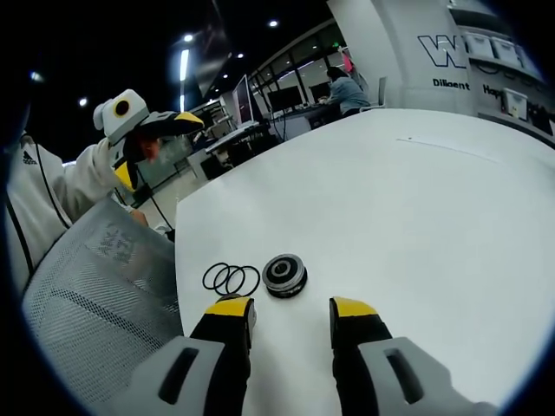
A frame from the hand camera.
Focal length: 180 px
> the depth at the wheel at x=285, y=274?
The wheel at x=285, y=274 sits about 16 cm away.
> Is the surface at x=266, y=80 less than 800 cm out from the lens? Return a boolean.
True
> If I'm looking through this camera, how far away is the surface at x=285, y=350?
Close to 12 cm.
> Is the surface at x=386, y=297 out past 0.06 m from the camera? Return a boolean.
True
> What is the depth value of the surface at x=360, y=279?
The surface at x=360, y=279 sits about 15 cm away.
